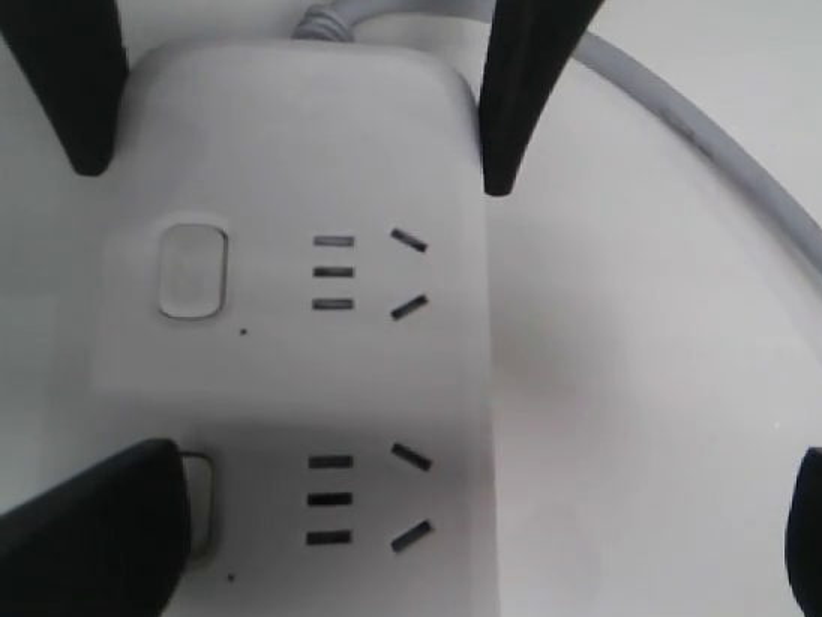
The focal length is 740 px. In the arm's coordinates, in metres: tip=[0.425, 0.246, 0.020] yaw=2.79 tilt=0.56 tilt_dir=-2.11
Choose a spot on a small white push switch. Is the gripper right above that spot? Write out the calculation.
Small white push switch: at (191, 248)
Spot straight below the gripper: (474, 531)
Offset right in the image ≈ -0.055 m
Offset up in the image ≈ 0.052 m
Image right, in the arm's axes = (cos(yaw), sin(yaw)) = (cos(2.79), sin(2.79)) = (-0.939, 0.344)
Image up, in the arm's axes = (-sin(yaw), cos(yaw)) = (-0.344, -0.939)
Move = offset right · image right + offset up · image up = -0.055 · (-0.939, 0.344) + 0.052 · (-0.344, -0.939) = (0.034, -0.068) m
New position = tip + move = (0.425, 0.246) + (0.034, -0.068) = (0.459, 0.178) m
Distance to move = √(0.034² + (-0.068)²) = 0.076 m
Lined up (within 0.02 m)? 0.076 ≥ 0.02, so no
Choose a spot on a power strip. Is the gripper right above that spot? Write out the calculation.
Power strip: at (291, 316)
Spot straight below the gripper: (474, 531)
Offset right in the image ≈ -0.036 m
Offset up in the image ≈ 0.039 m
Image right, in the arm's axes = (cos(yaw), sin(yaw)) = (cos(2.79), sin(2.79)) = (-0.939, 0.344)
Image up, in the arm's axes = (-sin(yaw), cos(yaw)) = (-0.344, -0.939)
Move = offset right · image right + offset up · image up = -0.036 · (-0.939, 0.344) + 0.039 · (-0.344, -0.939) = (0.020, -0.049) m
New position = tip + move = (0.425, 0.246) + (0.020, -0.049) = (0.445, 0.197) m
Distance to move = √(0.020² + (-0.049)²) = 0.053 m
Lined up (within 0.02 m)? 0.053 ≥ 0.02, so no
